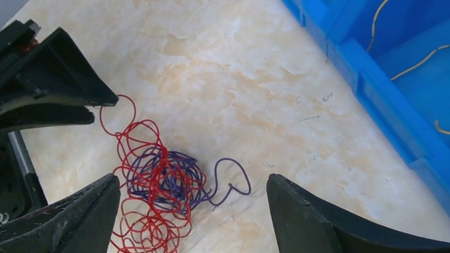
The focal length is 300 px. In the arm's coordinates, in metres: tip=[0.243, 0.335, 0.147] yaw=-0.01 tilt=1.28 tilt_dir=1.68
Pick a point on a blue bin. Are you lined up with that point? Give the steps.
Blue bin: at (436, 15)
Going straight down, the gripper lands at: (250, 214)
Error right in the picture ≈ 0.169 m
Error up in the picture ≈ 0.144 m
Picture right, in the arm's axes = (cos(yaw), sin(yaw)) = (cos(-0.01), sin(-0.01)) = (1.000, -0.010)
Picture up, in the arm's axes = (-sin(yaw), cos(yaw)) = (0.010, 1.000)
Move = error right × picture right + error up × picture up = 0.169 × (1.000, -0.010) + 0.144 × (0.010, 1.000) = (0.170, 0.142) m
Goal = tip + move = (0.243, 0.335) + (0.170, 0.142) = (0.413, 0.477) m
Length of the move = √(0.170² + 0.142²) = 0.222 m
Lined up (within 0.02 m)? 0.222 ≥ 0.02, so no
